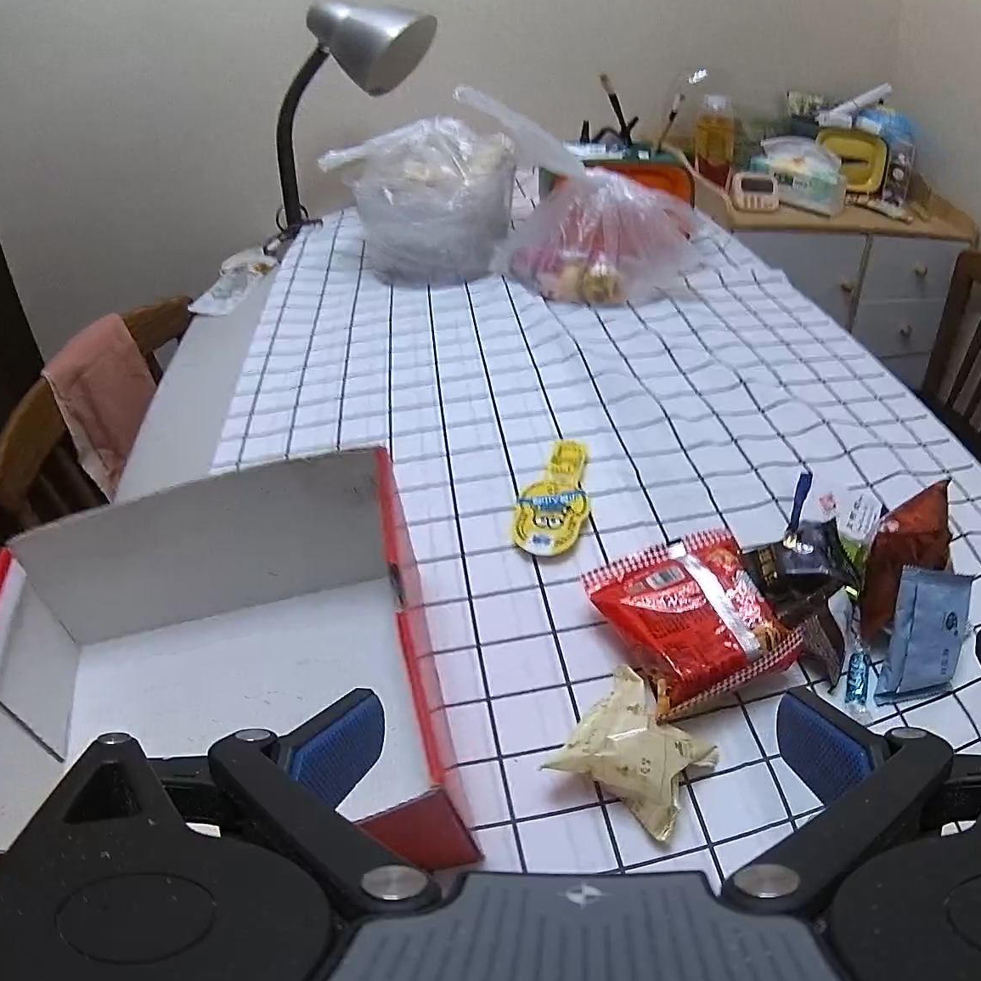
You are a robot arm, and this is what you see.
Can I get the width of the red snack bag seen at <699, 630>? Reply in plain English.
Around 7.9 centimetres across.

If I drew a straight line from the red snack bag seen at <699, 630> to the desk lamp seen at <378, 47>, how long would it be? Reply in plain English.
Roughly 75.6 centimetres.

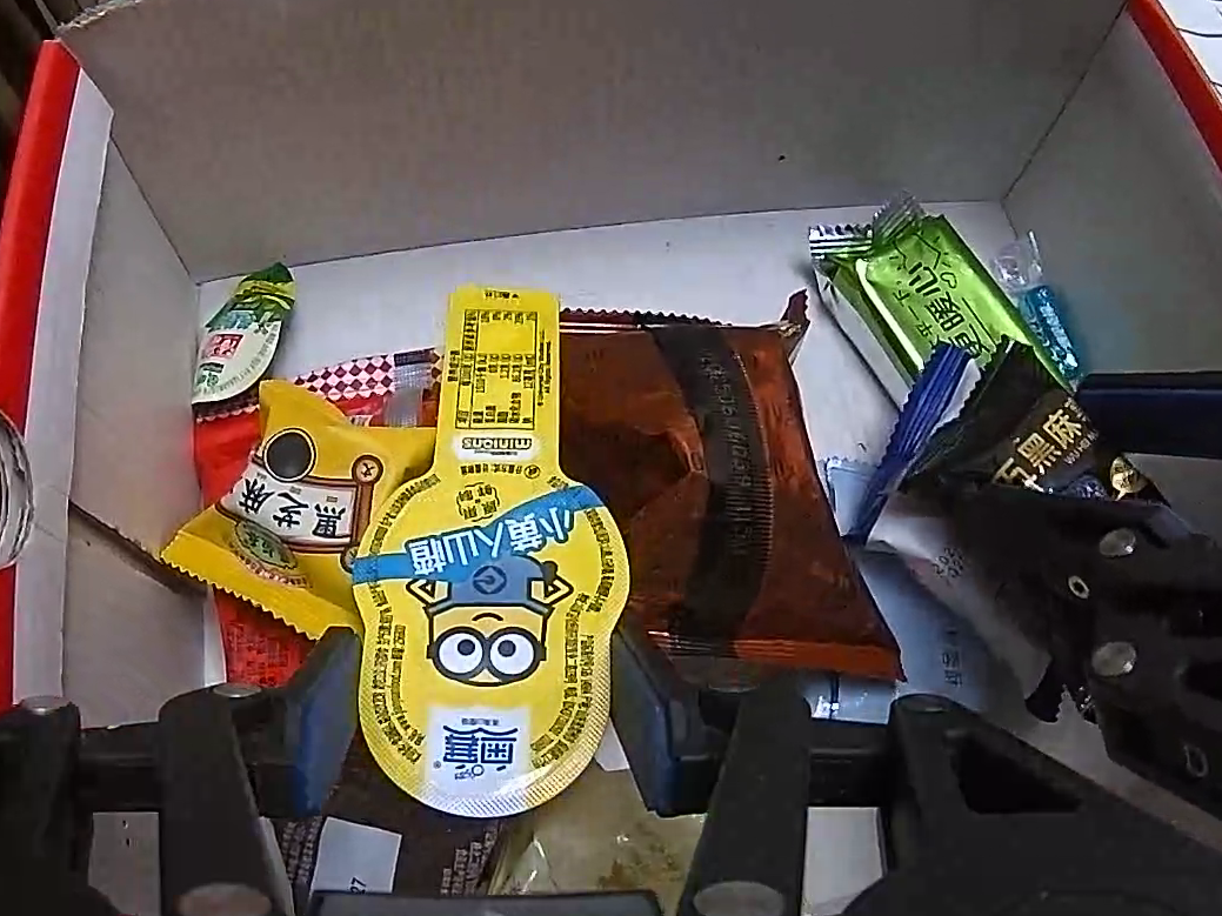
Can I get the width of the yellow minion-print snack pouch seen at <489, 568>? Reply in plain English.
Around 4.9 centimetres across.

